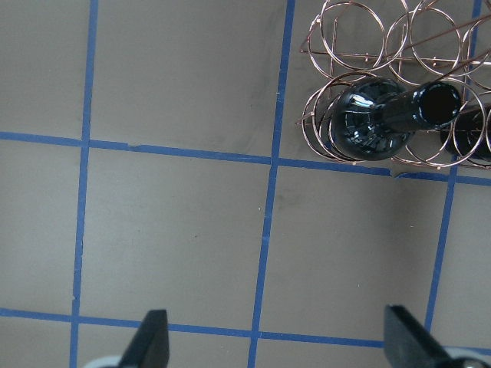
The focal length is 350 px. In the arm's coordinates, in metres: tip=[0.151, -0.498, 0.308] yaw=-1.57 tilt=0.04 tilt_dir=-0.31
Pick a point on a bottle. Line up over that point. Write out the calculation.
Bottle: pixel (377, 116)
Going straight down, the gripper lands at: (254, 215)
Error right in the image ≈ 0.090 m
Error up in the image ≈ 0.103 m
Image right, in the arm's axes = (cos(yaw), sin(yaw)) = (cos(-1.57), sin(-1.57)) = (0.001, -1.000)
Image up, in the arm's axes = (-sin(yaw), cos(yaw)) = (1.000, 0.001)
Move = error right × image right + error up × image up = 0.090 × (0.001, -1.000) + 0.103 × (1.000, 0.001) = (0.103, -0.090) m
Target = tip + move = (0.151, -0.498) + (0.103, -0.090) = (0.254, -0.588) m
Distance to move = √(0.103² + (-0.090)²) = 0.137 m
Lined up before the move (within 0.02 m)? 0.137 ≥ 0.02, so no
